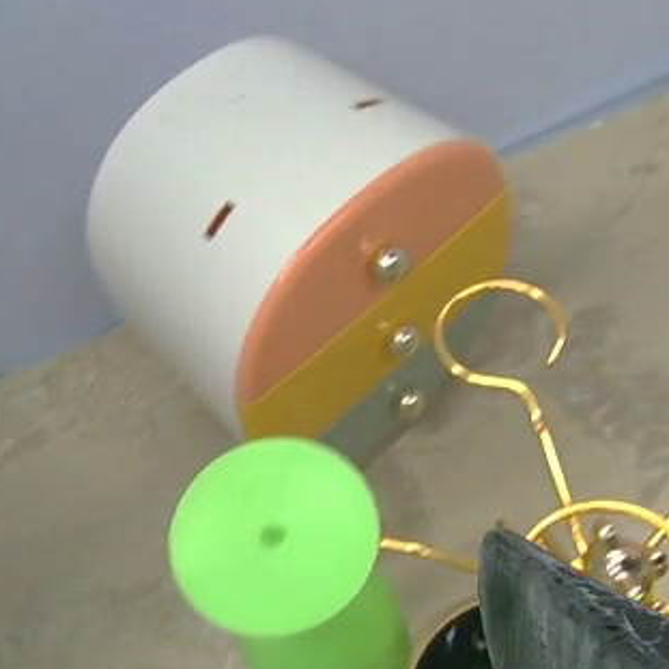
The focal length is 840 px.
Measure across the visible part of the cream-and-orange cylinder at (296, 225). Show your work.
Real size ≈ 21.0 cm
Endpoints: (205, 397), (371, 86)
Size in the image = √((371 − 205)² + (397 − 86)²) = 353 px
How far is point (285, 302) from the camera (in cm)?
44.1
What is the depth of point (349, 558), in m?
0.289
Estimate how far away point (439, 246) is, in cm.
50.7
